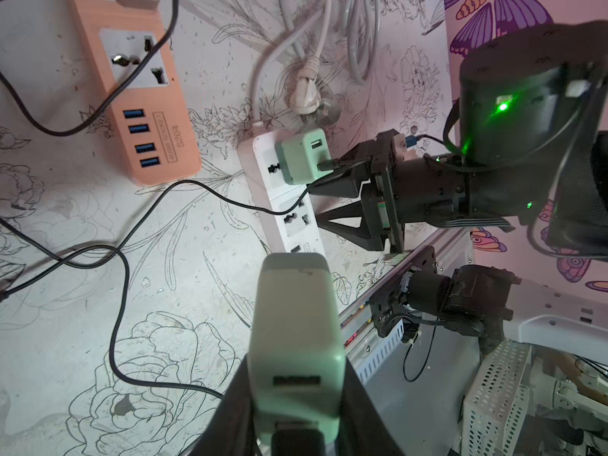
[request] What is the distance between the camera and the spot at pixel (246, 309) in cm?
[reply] It's roughly 26.9cm from the lens.
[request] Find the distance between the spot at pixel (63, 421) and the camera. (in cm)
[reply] I'd say 18.3cm.
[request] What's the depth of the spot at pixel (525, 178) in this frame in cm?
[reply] 18.1cm from the camera.
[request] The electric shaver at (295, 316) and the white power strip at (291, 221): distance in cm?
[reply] I get 20.0cm.
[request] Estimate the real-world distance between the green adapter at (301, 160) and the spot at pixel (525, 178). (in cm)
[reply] I'd say 17.0cm.
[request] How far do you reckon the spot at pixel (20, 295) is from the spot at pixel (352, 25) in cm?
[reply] About 39.1cm.
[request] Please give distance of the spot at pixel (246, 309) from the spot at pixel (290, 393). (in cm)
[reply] It comes to 21.4cm.
